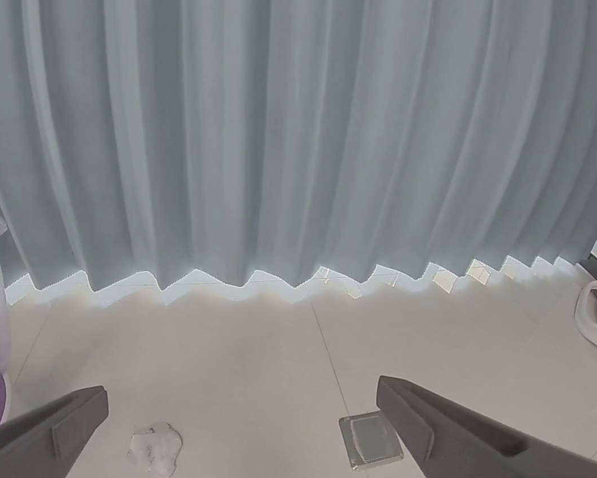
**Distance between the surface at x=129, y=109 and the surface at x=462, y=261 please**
About 107.3 cm

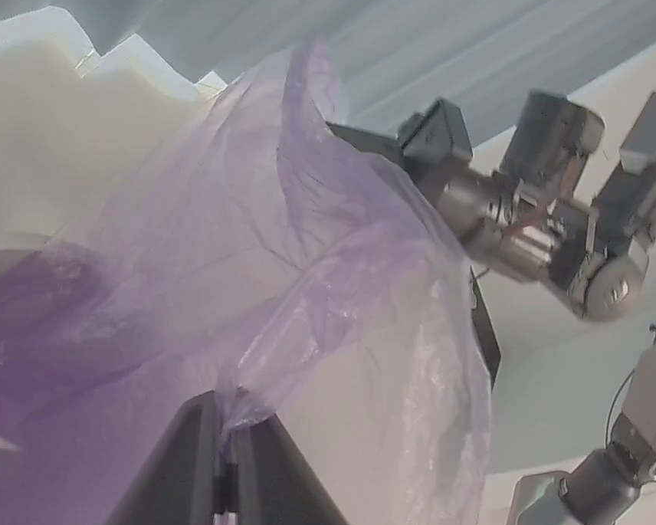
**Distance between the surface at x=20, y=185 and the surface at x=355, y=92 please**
About 91.0 cm

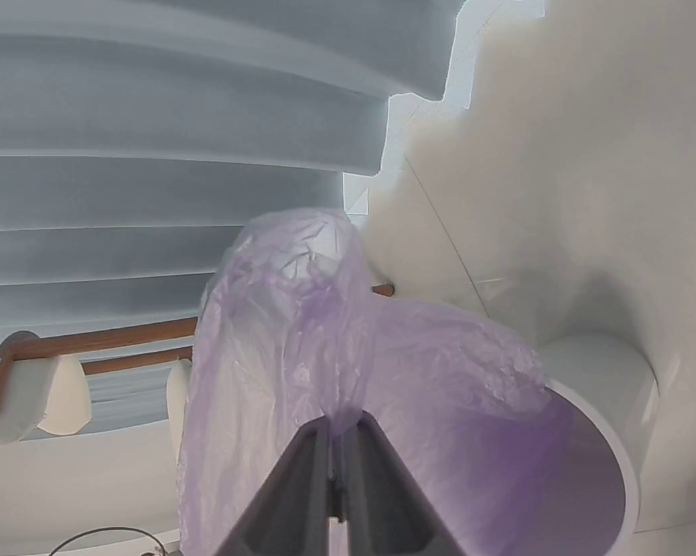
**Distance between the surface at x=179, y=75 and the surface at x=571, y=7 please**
About 56.8 cm

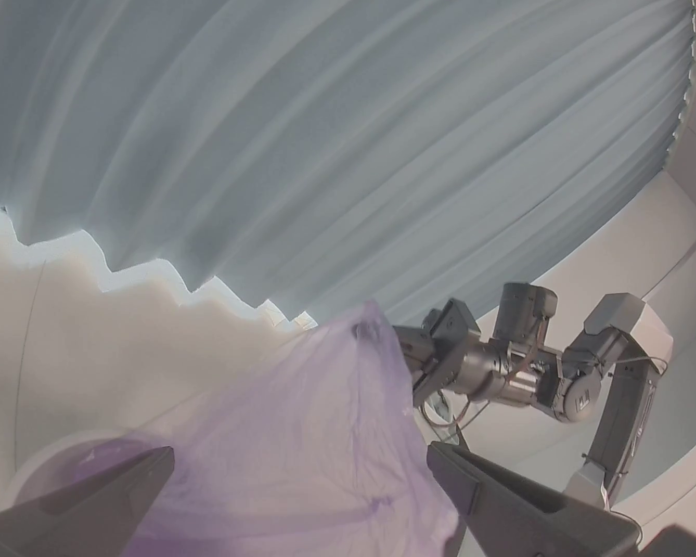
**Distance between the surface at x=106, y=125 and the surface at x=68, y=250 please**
About 30.7 cm

